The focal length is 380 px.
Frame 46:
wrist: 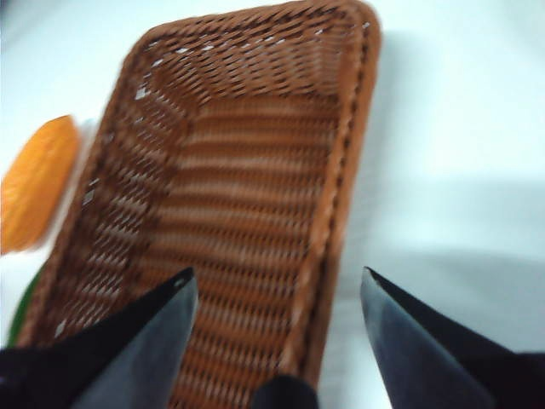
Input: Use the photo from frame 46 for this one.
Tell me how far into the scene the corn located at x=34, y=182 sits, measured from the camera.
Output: approximately 32.6cm
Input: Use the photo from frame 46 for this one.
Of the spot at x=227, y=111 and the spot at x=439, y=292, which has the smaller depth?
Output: the spot at x=439, y=292
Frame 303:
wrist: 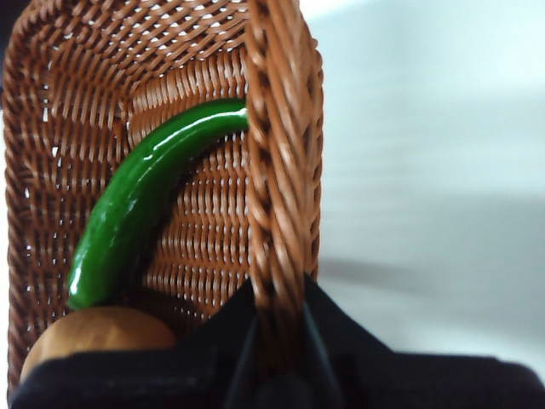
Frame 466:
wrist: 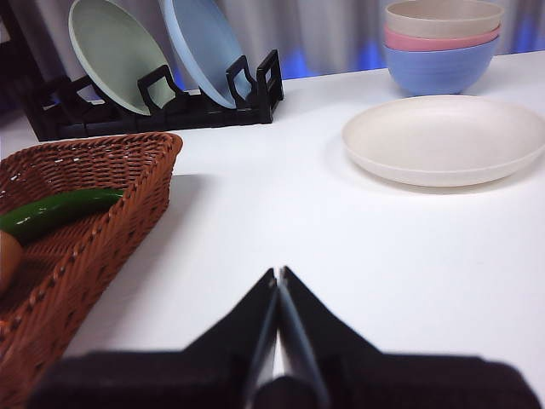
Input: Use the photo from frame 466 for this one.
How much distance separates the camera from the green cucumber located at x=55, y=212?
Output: approximately 35.2cm
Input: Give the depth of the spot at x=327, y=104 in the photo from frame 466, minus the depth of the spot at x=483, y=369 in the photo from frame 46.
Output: 53.9cm
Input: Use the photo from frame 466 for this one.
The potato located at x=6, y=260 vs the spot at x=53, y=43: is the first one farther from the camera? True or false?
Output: false
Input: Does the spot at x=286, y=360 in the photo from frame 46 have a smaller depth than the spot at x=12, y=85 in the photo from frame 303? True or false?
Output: true
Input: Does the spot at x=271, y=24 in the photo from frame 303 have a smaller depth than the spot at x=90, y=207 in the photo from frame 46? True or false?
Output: true
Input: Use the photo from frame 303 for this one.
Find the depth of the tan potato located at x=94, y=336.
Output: approximately 16.8cm
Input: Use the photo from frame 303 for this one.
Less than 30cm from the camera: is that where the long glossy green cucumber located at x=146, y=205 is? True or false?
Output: true
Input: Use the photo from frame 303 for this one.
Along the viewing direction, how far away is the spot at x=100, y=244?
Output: approximately 19.0cm
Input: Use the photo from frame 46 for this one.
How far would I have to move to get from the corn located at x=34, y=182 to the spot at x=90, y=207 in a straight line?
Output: approximately 10.6cm
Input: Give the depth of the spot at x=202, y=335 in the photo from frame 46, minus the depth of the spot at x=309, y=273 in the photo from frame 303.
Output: 13.5cm
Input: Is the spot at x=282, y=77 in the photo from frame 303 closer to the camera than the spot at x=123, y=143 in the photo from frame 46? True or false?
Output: true
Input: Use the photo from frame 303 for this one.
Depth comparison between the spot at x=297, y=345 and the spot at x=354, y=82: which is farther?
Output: the spot at x=354, y=82
